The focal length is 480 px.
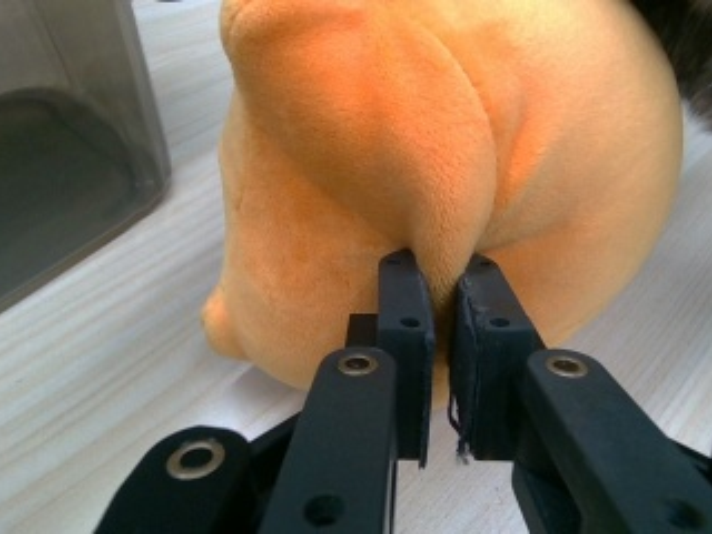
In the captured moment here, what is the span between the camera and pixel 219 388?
6.40 inches

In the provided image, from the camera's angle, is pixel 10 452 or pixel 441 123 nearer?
pixel 441 123

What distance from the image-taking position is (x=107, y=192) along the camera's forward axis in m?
0.210

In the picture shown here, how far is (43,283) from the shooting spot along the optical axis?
0.612 feet

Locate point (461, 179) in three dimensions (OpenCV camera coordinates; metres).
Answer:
(0.018, -0.015, 0.079)

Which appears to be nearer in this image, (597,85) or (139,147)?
(597,85)

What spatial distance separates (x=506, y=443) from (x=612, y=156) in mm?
65

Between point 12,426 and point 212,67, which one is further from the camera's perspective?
point 212,67

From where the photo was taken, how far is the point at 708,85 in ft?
0.380

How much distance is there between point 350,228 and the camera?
90 mm

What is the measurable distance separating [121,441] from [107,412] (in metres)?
0.011

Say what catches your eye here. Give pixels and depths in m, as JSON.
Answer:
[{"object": "orange plush toy", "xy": [446, 143], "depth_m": 0.077}]

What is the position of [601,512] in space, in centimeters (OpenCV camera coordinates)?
(2.6, 2.6, 4.8)

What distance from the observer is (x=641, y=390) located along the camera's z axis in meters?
0.163

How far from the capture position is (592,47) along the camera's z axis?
100 mm

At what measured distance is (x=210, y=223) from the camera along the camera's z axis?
0.206 meters

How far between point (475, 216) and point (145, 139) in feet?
0.488

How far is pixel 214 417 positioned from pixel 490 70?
0.428ft
